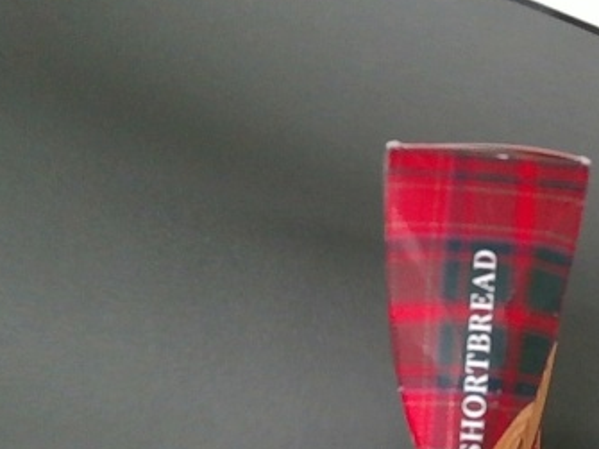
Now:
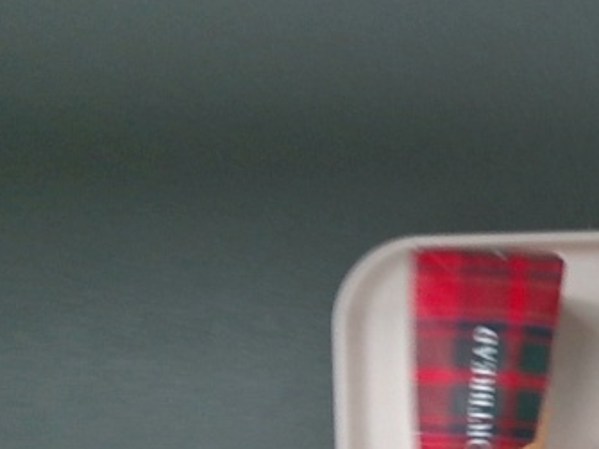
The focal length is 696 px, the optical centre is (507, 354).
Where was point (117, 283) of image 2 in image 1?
[575, 426]
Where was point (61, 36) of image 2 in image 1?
out of view
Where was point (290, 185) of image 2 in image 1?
out of view
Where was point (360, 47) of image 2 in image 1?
out of view
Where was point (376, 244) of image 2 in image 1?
out of view
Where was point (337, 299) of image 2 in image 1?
out of view
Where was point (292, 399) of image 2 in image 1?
out of view
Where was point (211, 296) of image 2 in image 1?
out of view
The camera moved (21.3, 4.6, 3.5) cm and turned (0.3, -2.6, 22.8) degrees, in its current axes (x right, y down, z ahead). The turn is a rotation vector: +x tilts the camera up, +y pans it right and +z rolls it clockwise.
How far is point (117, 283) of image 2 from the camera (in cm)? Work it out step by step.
In image 1: (575, 426)
Lens distortion: small
With the camera's turn undone = (575, 426) rotated by (-0.3, 2.6, -22.8) degrees = (630, 392)
Parallax in x = 630 − 117 = 513 px
Pixels from centre = 630 − 507 = 123 px
Depth = (focal length × move right − pixels from centre × move ahead) / parallax = (696 × 21.3 − 123 × 3.5) / 513 = (14824.8 − 430.5) / 513 = 14394.3 / 513 = 28.1 cm
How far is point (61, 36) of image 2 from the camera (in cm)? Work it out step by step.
In image 1: out of view, so can't triangulate
Depth by eye ≈ 28.1 cm
